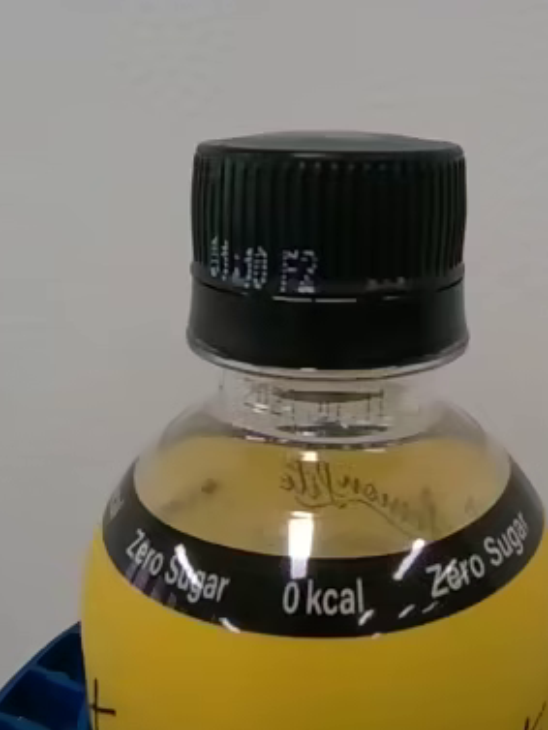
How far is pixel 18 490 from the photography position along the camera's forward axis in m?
0.255

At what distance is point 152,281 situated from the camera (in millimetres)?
234

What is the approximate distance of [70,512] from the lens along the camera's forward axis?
255 millimetres

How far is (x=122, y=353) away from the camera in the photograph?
24.0 cm

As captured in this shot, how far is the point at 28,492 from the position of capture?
25.5 centimetres

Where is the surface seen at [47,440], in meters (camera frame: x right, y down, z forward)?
(-0.073, 0.024, 0.250)

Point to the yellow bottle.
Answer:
(326, 721)

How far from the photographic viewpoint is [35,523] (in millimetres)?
257

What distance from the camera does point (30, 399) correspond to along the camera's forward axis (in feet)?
0.813

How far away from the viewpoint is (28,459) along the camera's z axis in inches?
9.93
